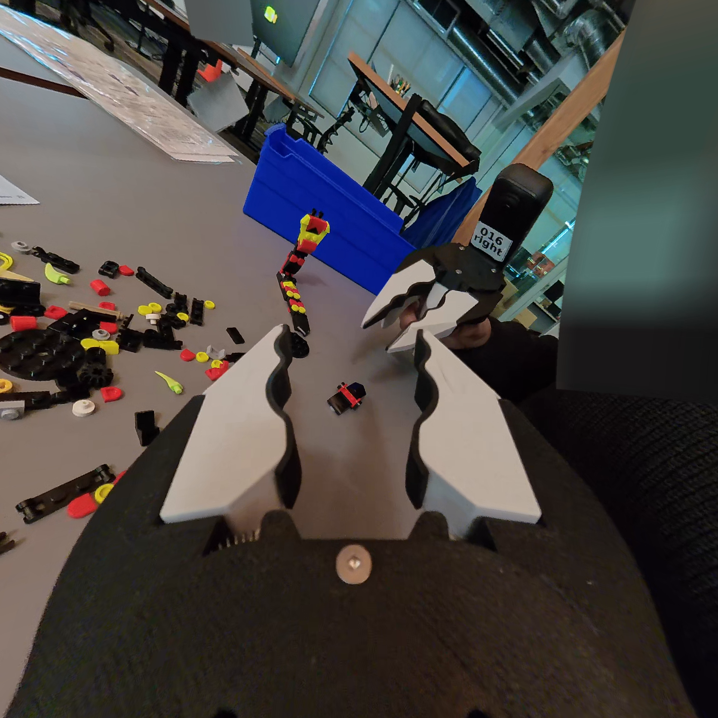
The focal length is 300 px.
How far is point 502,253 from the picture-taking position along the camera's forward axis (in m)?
0.29

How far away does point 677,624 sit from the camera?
0.507ft

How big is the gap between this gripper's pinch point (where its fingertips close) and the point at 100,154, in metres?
0.36

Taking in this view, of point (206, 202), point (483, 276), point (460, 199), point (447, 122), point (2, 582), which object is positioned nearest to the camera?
point (2, 582)

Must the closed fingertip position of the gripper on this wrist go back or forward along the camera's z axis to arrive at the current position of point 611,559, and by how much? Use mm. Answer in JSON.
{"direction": "back", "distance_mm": 98}

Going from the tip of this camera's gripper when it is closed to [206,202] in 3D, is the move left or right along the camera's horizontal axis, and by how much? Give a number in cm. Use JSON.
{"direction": "left", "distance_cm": 19.1}

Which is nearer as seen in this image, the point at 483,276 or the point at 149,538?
the point at 149,538

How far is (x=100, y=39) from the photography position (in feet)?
9.10

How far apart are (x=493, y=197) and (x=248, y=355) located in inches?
9.99

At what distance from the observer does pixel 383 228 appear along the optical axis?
1.447ft

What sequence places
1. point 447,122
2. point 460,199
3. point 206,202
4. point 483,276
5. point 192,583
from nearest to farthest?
1. point 192,583
2. point 483,276
3. point 206,202
4. point 447,122
5. point 460,199

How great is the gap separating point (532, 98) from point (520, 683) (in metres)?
5.44

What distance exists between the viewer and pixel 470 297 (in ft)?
0.90

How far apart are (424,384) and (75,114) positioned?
49.1cm

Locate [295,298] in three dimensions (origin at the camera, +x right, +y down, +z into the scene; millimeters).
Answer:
(-70, -67, 335)

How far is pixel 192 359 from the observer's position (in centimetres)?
20.7

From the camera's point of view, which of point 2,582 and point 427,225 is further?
point 427,225

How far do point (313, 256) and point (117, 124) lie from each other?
0.927ft

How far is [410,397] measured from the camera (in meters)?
0.36

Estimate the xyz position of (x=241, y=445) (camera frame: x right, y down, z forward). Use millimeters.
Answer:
(-29, 22, 76)

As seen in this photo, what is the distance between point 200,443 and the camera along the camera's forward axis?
7.6 cm

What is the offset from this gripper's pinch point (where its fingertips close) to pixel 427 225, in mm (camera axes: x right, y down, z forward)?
(418, -799, 1681)

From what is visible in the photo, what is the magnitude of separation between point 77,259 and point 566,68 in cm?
464.3

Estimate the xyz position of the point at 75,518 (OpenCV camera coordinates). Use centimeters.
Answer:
(-11.4, 6.4, 12.1)

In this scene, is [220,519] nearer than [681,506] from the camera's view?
Yes

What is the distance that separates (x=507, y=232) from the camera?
0.889 feet

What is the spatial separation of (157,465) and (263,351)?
51mm
